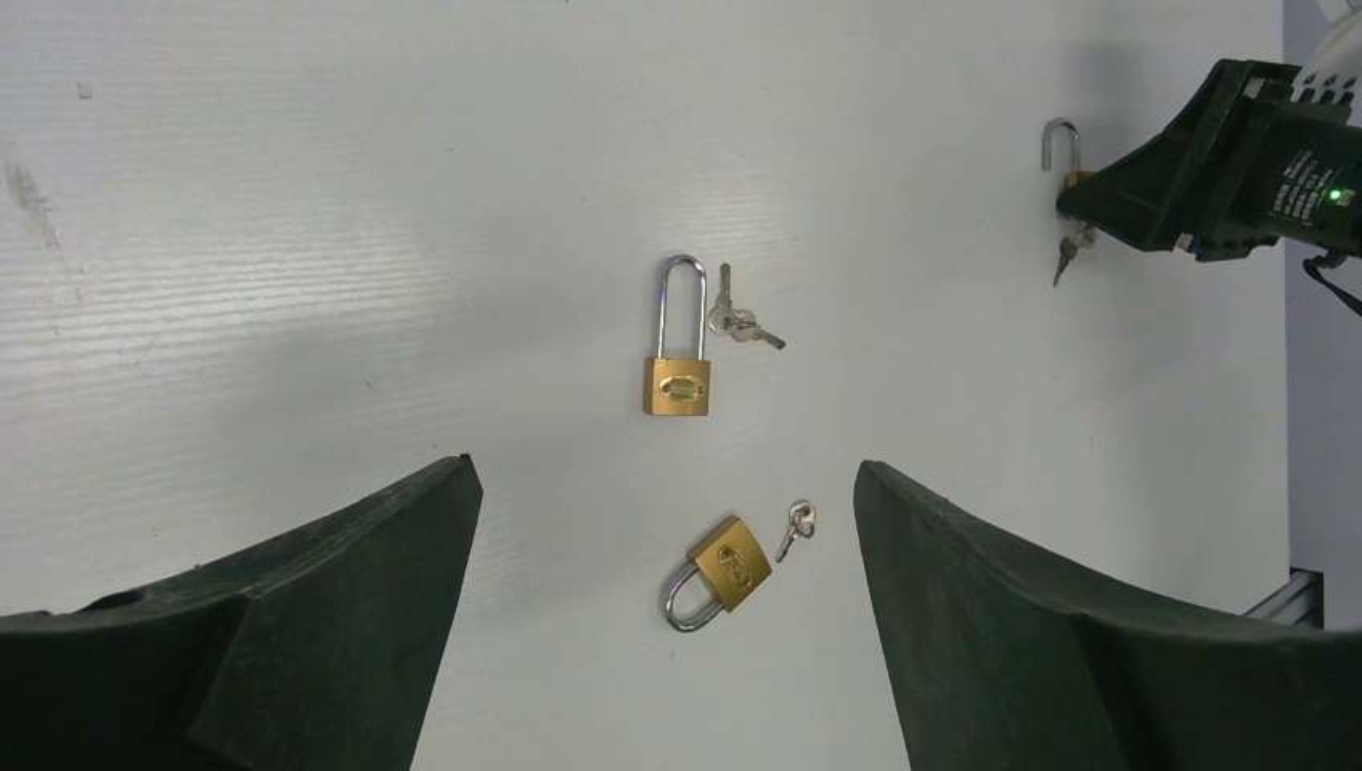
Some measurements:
The photo places the key at pixel (802, 513) at a depth of 0.368 meters.
The actual length of the brass padlock at pixel (725, 558) is close to 0.058 meters.
Looking through the camera, the brass padlock at pixel (725, 558) is about 0.336 meters away.
